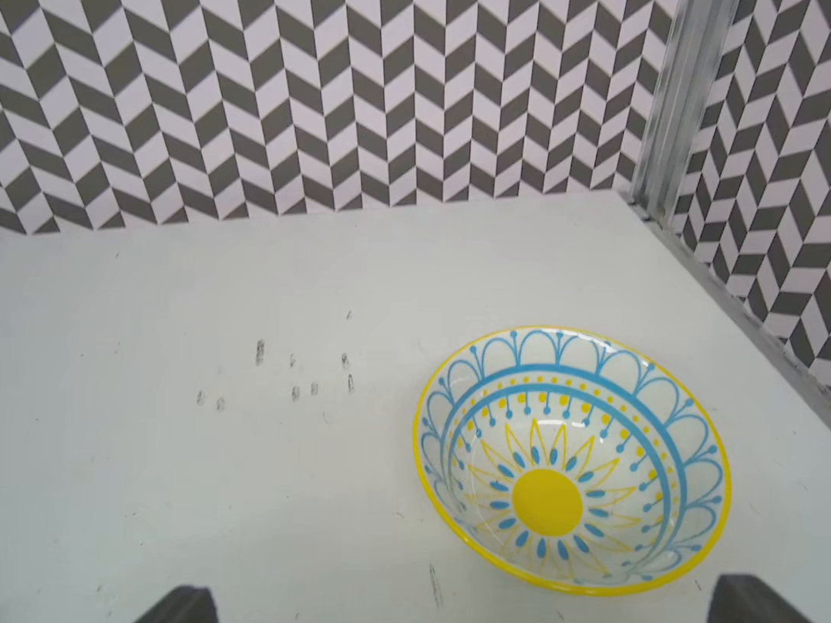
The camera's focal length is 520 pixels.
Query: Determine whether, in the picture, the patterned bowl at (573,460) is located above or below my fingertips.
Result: Above.
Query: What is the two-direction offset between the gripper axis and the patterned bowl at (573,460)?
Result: 7.5cm right, 9.4cm down.
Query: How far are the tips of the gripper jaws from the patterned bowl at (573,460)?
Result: Roughly 18.0cm.
